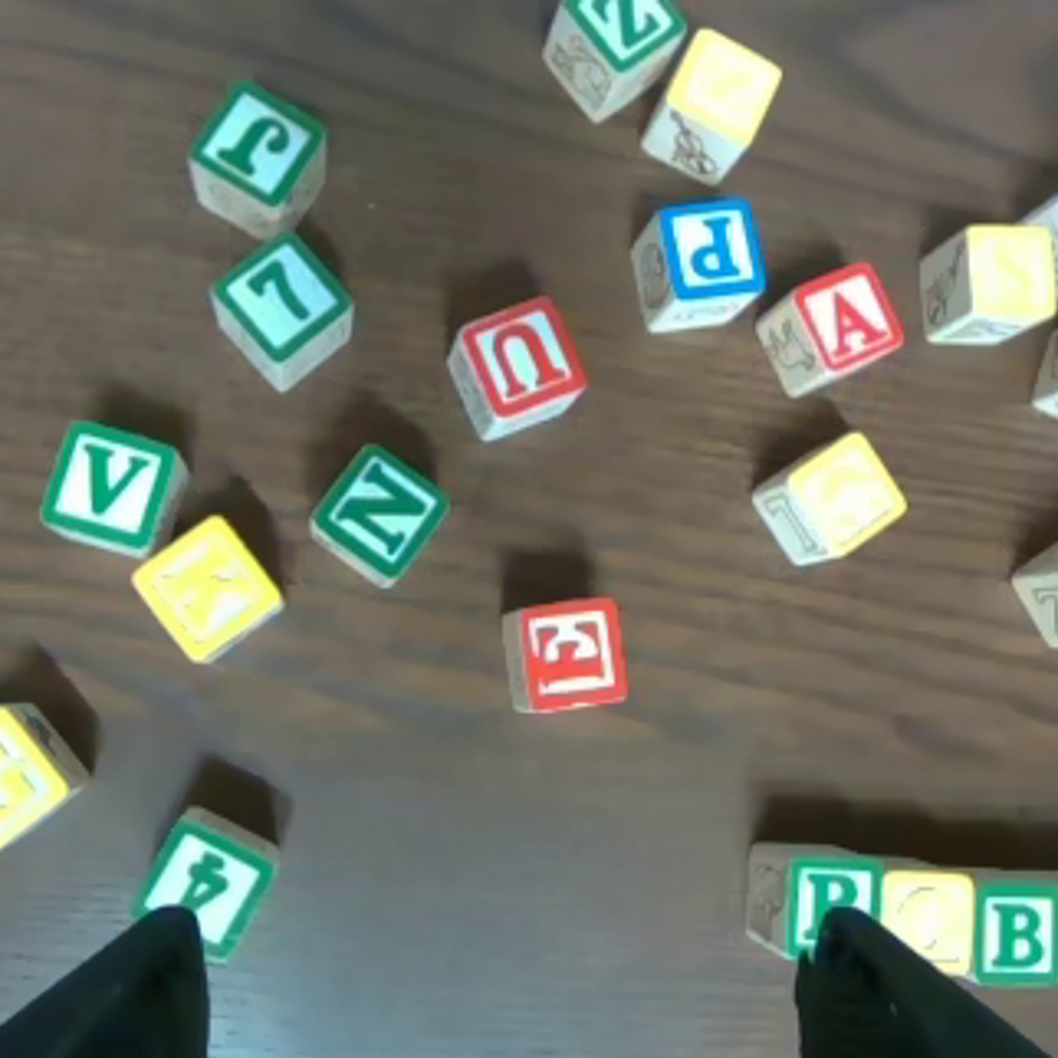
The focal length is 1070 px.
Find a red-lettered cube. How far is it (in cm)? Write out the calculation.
Position in the image: (514, 363)
Endpoints: (461, 390), (574, 345)
Apparent span = sqrt((574 - 461)^2 + (390 - 345)^2) = 122 px
Real span ≈ 3.6 cm
Depth = focal length * real span / apparent span = 1070 * 3.6 / 122 = 31.6 cm
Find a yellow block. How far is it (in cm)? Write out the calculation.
Position in the image: (208, 589)
Endpoints: (171, 543), (243, 636)
Apparent span = sqrt((243 - 171)^2 + (636 - 543)^2) = 118 px
Real span ≈ 3.2 cm
Depth = focal length * real span / apparent span = 1070 * 3.2 / 118 = 29.0 cm
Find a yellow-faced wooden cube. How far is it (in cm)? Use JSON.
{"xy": [4, 773], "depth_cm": 28.2}
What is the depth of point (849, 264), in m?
0.369
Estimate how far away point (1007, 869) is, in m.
0.359
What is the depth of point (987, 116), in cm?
38.3
